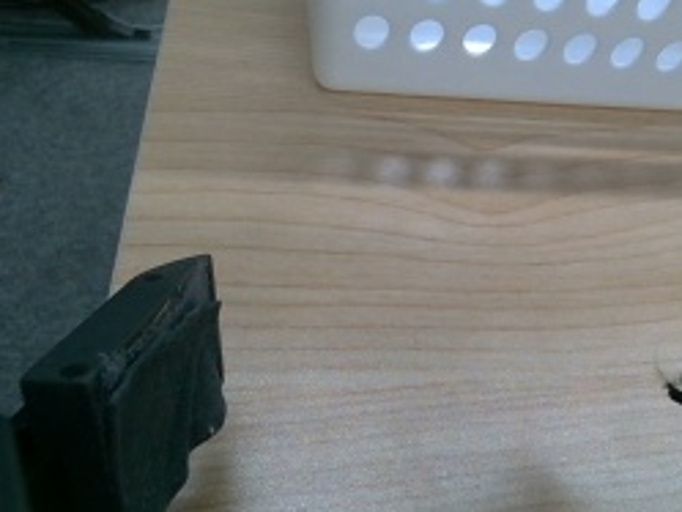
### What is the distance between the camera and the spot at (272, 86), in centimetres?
roughly 17.7 centimetres

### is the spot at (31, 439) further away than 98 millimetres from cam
no

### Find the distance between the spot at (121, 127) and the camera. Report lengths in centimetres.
roughly 114.7 centimetres

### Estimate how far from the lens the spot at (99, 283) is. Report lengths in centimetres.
roughly 93.5 centimetres

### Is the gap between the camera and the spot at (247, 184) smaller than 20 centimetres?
yes

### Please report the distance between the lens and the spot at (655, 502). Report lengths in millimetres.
roughly 110 millimetres

